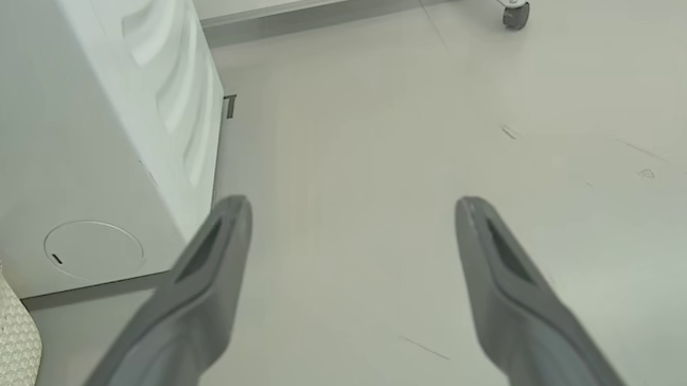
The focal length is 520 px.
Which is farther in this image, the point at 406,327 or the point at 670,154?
the point at 670,154

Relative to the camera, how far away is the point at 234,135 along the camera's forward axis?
92.7cm

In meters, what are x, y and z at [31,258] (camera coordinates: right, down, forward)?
(-0.374, 0.078, 0.605)

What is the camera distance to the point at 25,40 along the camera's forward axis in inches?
17.48

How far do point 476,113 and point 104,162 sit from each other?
0.583 meters

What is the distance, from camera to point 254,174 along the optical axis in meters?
0.832

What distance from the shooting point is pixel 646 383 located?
1.608 ft

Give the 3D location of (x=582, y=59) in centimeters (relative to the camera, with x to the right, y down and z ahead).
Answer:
(42.8, -23.9, 94.2)

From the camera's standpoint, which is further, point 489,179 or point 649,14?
point 649,14

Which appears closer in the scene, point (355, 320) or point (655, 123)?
point (355, 320)

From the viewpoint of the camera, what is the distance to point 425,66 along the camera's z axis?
1005 millimetres

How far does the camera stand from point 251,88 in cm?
104.4

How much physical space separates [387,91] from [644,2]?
0.586 m

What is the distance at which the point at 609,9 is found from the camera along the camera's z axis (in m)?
1.069

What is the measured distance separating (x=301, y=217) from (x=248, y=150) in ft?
0.682

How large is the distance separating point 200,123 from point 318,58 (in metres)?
0.388

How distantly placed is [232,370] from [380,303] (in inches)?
7.24

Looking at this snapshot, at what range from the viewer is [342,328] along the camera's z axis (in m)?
0.589

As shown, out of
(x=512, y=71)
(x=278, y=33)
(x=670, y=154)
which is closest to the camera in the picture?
(x=670, y=154)

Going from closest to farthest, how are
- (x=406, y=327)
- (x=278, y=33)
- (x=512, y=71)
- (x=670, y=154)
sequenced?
(x=406, y=327) → (x=670, y=154) → (x=512, y=71) → (x=278, y=33)

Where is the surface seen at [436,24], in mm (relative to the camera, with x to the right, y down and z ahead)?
(198, -363, 1131)

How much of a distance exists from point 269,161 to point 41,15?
17.75 inches

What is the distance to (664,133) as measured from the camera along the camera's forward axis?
759 mm
